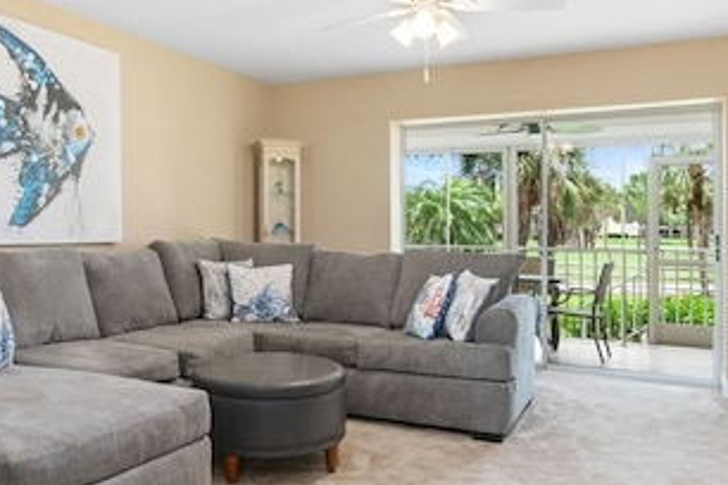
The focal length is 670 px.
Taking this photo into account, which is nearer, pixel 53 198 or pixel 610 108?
pixel 53 198

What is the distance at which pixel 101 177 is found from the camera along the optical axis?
427cm

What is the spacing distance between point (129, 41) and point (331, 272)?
2139mm

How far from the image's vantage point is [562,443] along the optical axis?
364cm

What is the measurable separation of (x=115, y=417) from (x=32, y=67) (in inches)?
97.7

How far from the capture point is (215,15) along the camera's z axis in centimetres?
413

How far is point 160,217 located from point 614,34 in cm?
346

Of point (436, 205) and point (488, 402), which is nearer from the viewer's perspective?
point (488, 402)

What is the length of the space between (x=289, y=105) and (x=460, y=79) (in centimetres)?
162

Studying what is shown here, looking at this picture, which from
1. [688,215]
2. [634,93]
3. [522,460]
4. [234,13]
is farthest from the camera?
[688,215]

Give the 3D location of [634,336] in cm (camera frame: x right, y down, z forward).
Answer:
(255, 89, 654)

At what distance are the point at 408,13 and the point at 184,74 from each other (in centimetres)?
239

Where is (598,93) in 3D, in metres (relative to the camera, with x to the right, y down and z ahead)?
(1.74, -1.11, 5.09)

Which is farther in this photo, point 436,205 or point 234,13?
point 436,205

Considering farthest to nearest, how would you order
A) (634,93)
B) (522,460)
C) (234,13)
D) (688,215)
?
(688,215) > (634,93) > (234,13) > (522,460)

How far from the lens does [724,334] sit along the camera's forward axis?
483 centimetres

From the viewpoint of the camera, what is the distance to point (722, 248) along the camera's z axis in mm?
4847

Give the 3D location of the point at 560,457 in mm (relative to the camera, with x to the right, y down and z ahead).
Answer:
(970, 1074, 3413)

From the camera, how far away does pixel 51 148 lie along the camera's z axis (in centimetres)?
389

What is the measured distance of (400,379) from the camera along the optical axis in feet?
12.6

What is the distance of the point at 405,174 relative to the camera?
6011mm

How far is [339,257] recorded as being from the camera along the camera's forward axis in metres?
4.80

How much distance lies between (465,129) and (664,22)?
183 cm
